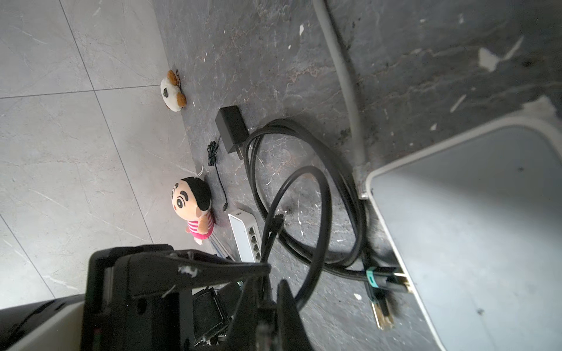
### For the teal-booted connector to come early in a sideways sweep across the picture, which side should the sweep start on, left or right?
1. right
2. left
1

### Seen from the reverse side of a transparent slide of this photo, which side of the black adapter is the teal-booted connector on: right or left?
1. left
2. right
1

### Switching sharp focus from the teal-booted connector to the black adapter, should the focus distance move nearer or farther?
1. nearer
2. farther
2

